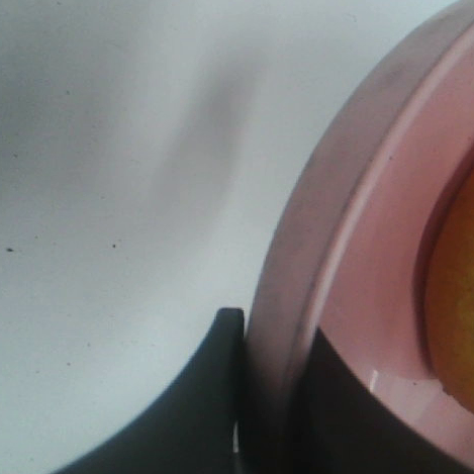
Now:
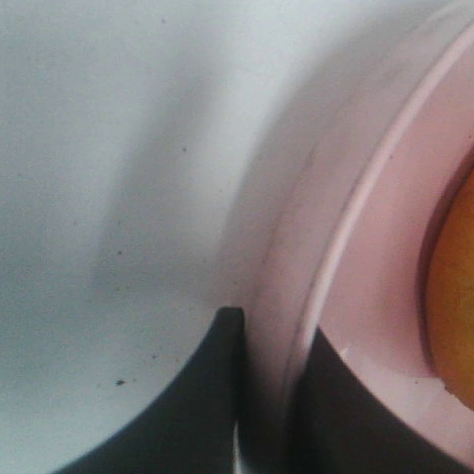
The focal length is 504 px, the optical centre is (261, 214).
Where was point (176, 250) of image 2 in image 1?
[65, 166]
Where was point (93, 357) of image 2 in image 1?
[0, 227]
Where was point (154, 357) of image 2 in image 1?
[44, 237]
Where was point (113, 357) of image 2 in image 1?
[15, 230]
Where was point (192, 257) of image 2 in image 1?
[77, 173]
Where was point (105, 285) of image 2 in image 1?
[13, 180]
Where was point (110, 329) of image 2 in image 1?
[14, 211]
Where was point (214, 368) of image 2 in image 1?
on the gripper
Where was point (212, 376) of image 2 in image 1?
on the gripper
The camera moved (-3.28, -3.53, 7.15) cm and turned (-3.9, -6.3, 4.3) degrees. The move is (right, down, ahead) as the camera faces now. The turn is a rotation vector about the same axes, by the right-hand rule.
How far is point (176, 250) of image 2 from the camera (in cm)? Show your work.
In image 1: (65, 166)
Lens distortion: small
Without the rotation = (65, 166) rotated by (3.9, 6.3, -4.3) degrees = (121, 146)
Disparity in y = 146 - 250 = -104 px
Pixels from centre = 146 - 214 = -68 px
Depth = (focal length * move down - pixels from centre * move ahead) / disparity = (504 * (-3.53) - (-68) * 7.15) / (-104) = (-1779.12 - (-486.2)) / (-104) = -1292.92 / (-104) = 12.4 cm
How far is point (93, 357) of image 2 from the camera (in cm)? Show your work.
In image 1: (0, 227)
Lens distortion: small
Without the rotation = (0, 227) rotated by (3.9, 6.3, -4.3) degrees = (67, 209)
Disparity in y = 209 - 357 = -148 px
Pixels from centre = 209 - 214 = -5 px
Depth = (focal length * move down - pixels from centre * move ahead) / disparity = (504 * (-3.53) - (-5) * 7.15) / (-148) = (-1779.12 - (-35.75)) / (-148) = -1743.37 / (-148) = 11.8 cm
